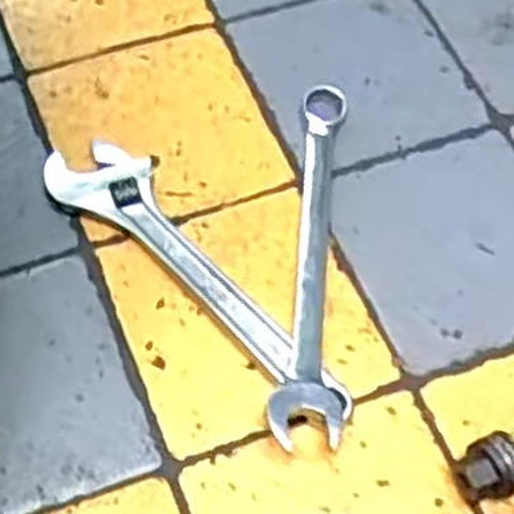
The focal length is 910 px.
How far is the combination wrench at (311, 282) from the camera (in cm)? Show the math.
Opposite edges: (330, 85), (330, 448)
True size across the view ≈ 23.1 cm
Size in pixels = 448 − 85 = 363 px
Distance from the camera = focal length × true size / size in pixels = 910 × 23.1 / 363 = 57.9 cm
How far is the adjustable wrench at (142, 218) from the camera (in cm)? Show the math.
Opposite edges: (50, 153), (291, 349)
True size across the view ≈ 19.6 cm
Size in pixels = √((291 − 50)² + (349 − 153)²) = 311 px
Distance from the camera = focal length × true size / size in pixels = 910 × 19.6 / 311 = 57.4 cm
